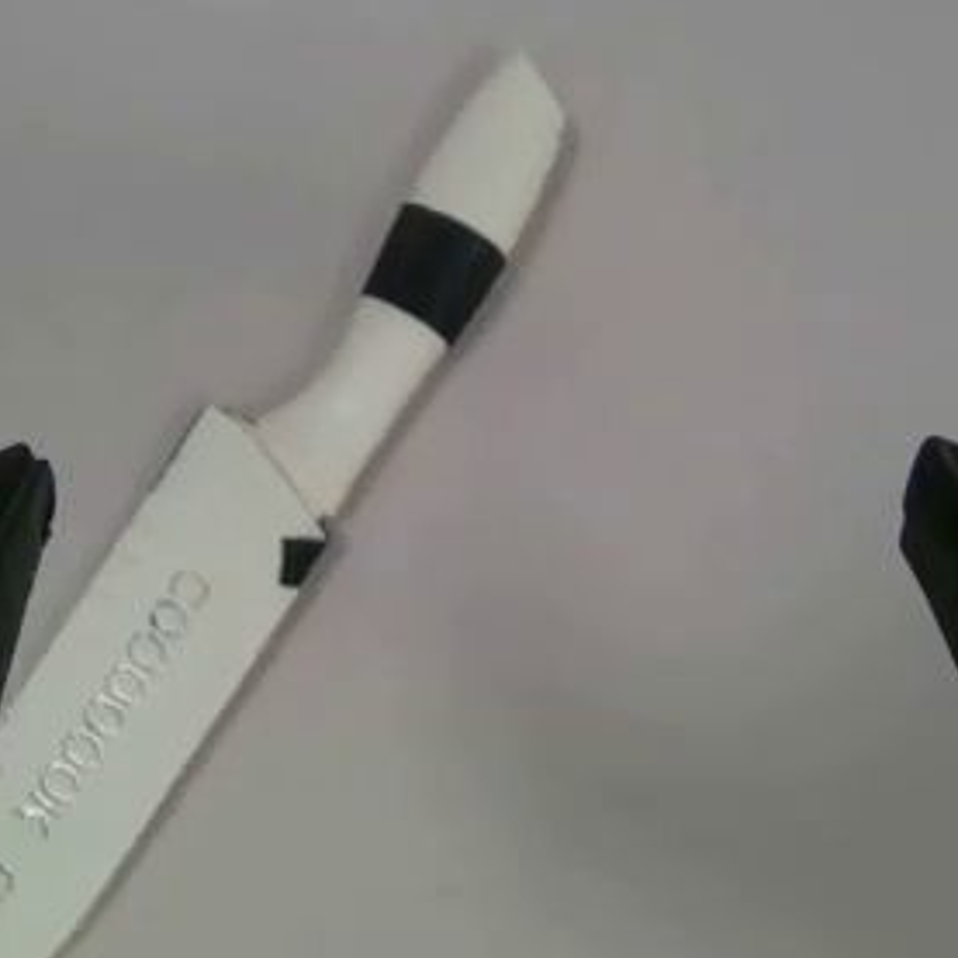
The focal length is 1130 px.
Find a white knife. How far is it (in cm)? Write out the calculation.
Position in the image: (181, 610)
Opposite edges: (154, 492), (299, 586)
Apparent span = sqrt((299 - 154)^2 + (586 - 492)^2) = 173 px
Actual span ≈ 3.6 cm
Depth = focal length * actual span / apparent span = 1130 * 3.6 / 173 = 23.5 cm
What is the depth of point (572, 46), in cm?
24.3
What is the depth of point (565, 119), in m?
0.242
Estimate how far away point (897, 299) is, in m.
0.239
